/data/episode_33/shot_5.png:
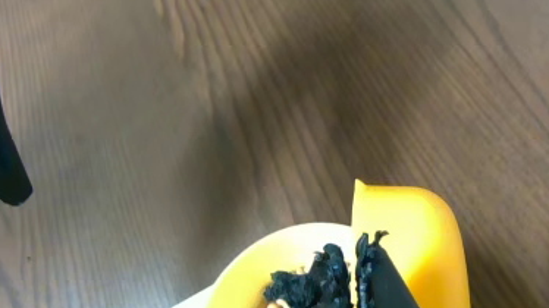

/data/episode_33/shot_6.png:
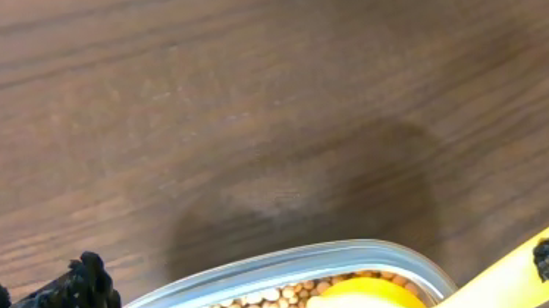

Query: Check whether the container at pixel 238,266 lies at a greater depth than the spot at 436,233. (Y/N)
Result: N.
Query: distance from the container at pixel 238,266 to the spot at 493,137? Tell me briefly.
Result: approx 15.1 cm
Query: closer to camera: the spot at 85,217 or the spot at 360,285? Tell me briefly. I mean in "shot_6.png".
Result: The spot at 360,285 is in front.
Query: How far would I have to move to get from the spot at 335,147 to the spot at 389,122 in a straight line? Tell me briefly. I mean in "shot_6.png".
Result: Looks like 3.2 cm.
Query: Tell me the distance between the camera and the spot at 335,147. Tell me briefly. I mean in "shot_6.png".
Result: Around 25.7 cm.
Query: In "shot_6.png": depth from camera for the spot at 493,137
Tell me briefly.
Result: Close to 24.5 cm.
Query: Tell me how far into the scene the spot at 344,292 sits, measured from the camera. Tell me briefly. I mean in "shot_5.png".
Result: I'd estimate 8.1 cm.
